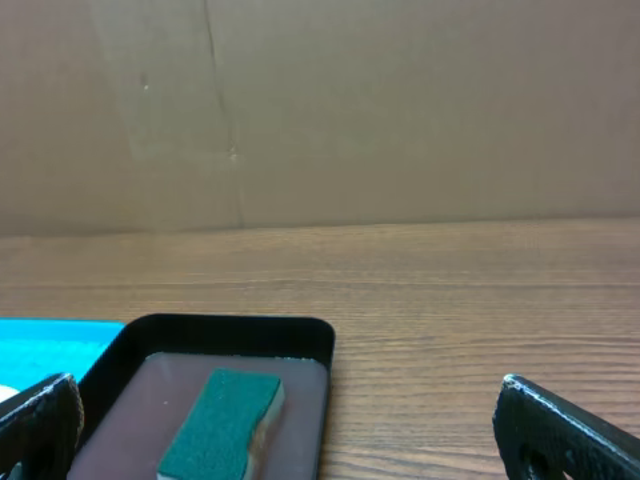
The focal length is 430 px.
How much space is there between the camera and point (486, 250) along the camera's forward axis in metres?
0.538

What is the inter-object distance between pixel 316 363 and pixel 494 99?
1.263ft

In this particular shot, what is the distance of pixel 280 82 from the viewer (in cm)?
54.5

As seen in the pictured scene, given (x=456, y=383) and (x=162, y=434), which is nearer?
(x=162, y=434)

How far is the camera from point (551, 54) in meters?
0.508

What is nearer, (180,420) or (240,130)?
(180,420)

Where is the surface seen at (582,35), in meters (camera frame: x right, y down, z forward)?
(0.288, -0.226, 0.497)

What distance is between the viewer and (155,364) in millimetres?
377

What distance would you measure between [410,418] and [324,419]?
0.063m

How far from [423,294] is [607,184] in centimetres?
30.7

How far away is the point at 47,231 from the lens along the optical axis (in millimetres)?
695

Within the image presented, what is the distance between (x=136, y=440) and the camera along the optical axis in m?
0.304

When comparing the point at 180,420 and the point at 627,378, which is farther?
the point at 627,378

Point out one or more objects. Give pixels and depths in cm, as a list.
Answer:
- sponge (220,423): 28.2 cm
- black tray (230,334): 37.6 cm

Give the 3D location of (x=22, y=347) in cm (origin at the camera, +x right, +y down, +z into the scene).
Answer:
(-30.1, 10.9, 41.1)

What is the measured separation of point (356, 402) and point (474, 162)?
0.372m

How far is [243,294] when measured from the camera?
486 mm

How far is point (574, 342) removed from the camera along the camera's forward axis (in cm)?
38.1
